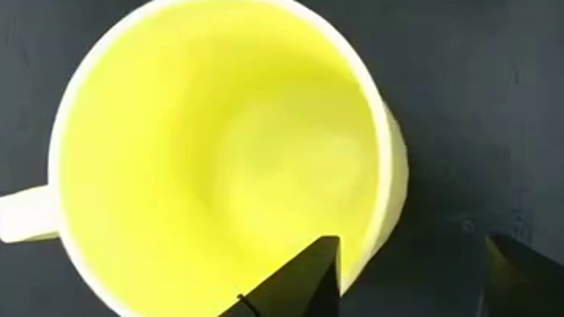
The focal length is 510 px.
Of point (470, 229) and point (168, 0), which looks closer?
point (168, 0)

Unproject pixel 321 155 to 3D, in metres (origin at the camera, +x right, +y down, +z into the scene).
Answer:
(0.014, -0.001, 0.182)

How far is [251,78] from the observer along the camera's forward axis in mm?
162

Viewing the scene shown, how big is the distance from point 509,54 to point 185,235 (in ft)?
0.416

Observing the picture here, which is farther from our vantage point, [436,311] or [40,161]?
[40,161]

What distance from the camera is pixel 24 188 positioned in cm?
24.1

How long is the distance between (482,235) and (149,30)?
128 millimetres

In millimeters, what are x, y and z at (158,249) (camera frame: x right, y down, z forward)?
(-33, 25, 146)

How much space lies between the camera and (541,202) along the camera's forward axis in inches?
6.66

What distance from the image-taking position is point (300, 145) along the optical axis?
0.183m

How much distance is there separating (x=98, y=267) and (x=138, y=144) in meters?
0.036

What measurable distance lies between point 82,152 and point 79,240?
21 millimetres

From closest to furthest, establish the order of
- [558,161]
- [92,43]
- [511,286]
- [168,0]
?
[511,286] → [168,0] → [558,161] → [92,43]

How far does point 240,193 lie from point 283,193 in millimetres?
15

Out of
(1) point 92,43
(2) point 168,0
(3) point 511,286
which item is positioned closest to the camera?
(3) point 511,286

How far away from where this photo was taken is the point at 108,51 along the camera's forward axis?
12.7cm

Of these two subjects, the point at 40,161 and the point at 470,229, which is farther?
the point at 40,161

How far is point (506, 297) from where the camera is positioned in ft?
0.280

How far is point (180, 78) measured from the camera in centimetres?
14.7

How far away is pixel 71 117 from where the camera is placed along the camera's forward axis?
129 millimetres

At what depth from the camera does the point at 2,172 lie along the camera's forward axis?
24.5 centimetres

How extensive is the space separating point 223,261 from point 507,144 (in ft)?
0.346

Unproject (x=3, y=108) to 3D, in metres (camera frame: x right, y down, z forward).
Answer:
(-0.121, -0.022, 0.247)
